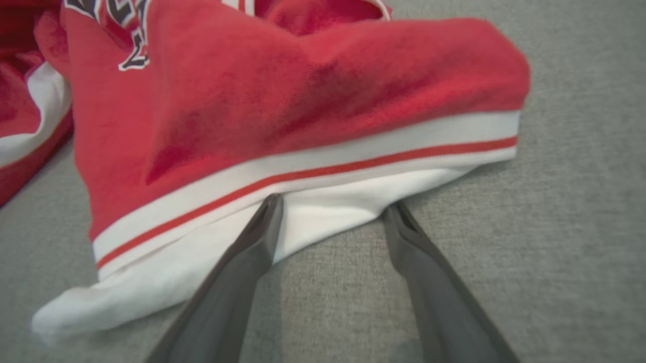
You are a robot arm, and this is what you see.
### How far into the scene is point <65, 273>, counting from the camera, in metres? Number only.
0.114

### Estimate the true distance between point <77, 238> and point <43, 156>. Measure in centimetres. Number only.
9.6

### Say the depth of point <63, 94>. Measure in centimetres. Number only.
16.6

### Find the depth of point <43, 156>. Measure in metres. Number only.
0.167

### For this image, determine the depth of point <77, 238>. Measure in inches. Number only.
4.9

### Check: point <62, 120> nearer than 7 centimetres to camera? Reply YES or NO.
NO.

